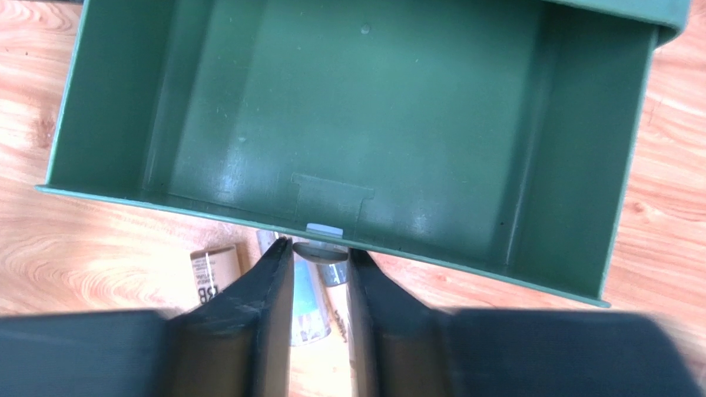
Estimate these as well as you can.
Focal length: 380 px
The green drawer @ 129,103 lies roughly 3.9 inches from the fingertips.
